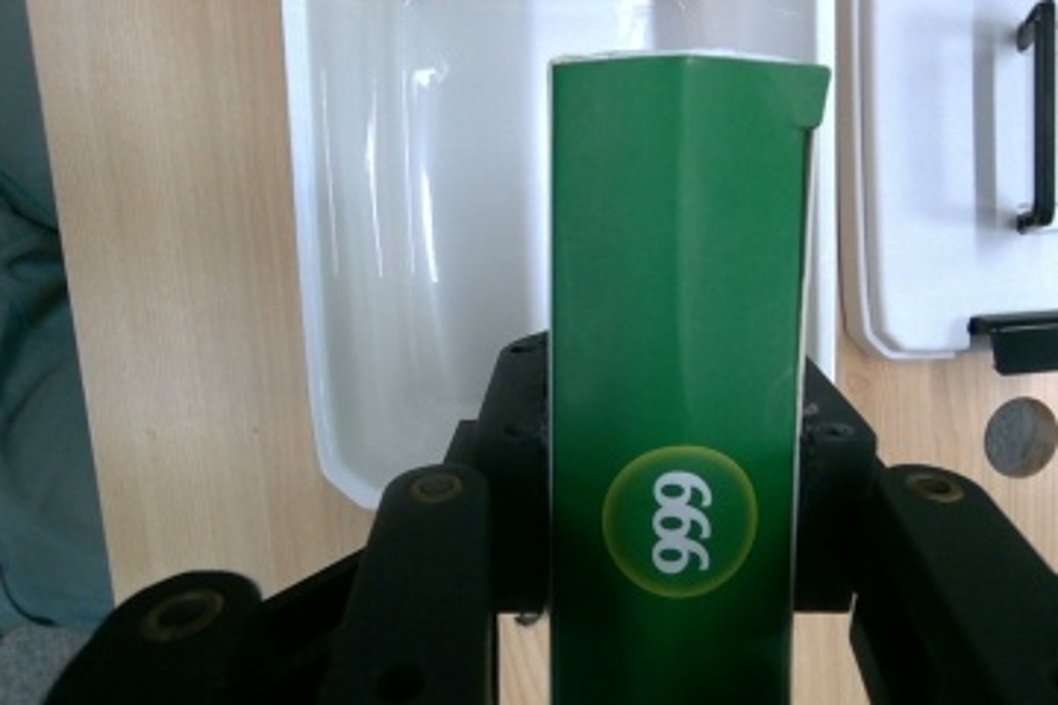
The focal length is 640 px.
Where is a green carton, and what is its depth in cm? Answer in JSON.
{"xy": [680, 124], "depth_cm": 6.8}
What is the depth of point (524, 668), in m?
0.357
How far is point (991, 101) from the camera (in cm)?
33.0
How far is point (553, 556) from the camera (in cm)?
7.9
